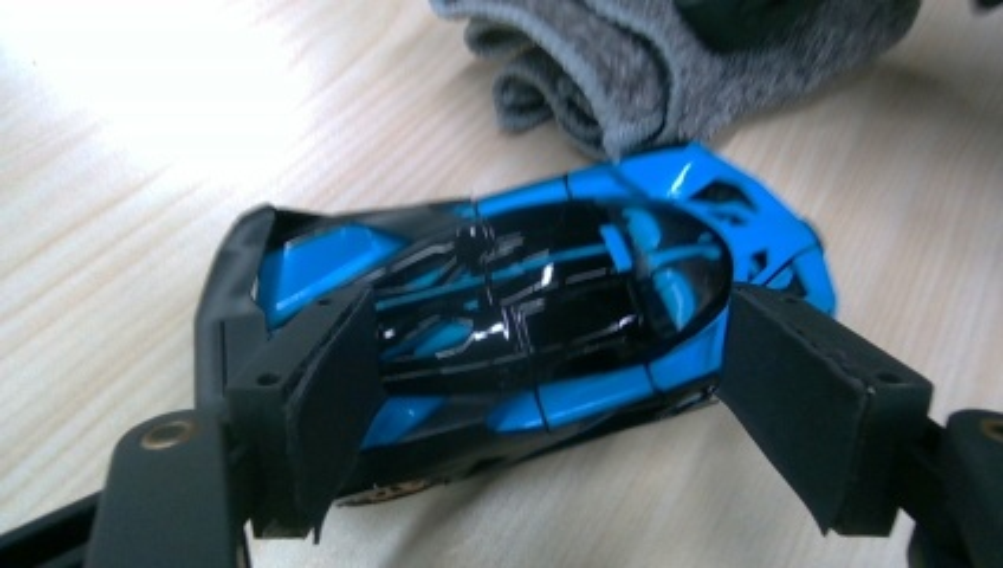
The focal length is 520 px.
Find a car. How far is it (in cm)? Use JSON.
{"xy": [502, 320], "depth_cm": 10.6}
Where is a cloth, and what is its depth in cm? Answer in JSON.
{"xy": [611, 69], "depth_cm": 14.3}
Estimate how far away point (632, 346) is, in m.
0.109
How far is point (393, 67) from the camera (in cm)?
19.1
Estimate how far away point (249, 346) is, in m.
0.105
